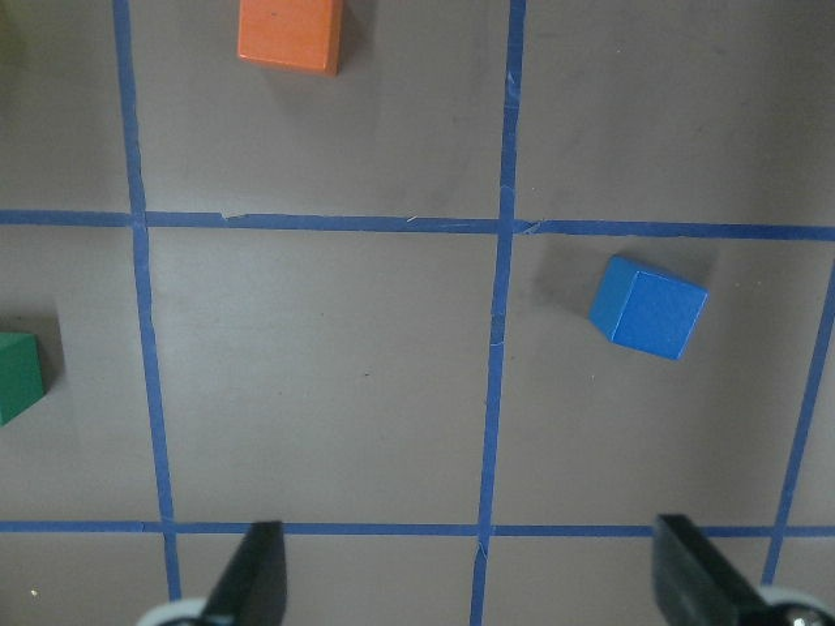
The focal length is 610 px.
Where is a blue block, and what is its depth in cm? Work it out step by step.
Pixel: (645, 309)
Endpoints: (599, 290), (693, 329)
Size in the image = √((693 - 599)² + (329 - 290)²) = 102 px
Real size ≈ 6.4 cm
Depth = focal length · real size / size in the image = 610 · 6.4 / 102 = 38.3 cm
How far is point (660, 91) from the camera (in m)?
0.388
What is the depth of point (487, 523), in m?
0.475
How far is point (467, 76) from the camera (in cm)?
38.4
